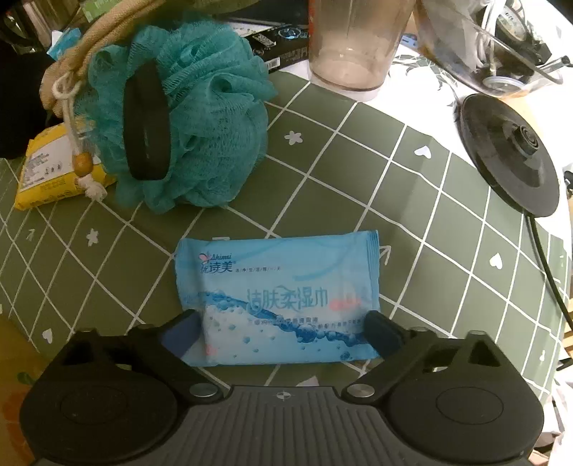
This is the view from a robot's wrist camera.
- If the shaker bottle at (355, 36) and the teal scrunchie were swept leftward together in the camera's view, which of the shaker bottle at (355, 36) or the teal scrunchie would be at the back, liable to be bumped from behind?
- the shaker bottle
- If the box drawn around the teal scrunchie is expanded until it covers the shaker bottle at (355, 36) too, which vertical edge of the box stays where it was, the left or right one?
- left
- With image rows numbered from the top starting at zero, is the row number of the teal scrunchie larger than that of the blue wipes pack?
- no
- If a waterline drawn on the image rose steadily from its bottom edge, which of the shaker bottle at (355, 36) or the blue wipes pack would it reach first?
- the blue wipes pack
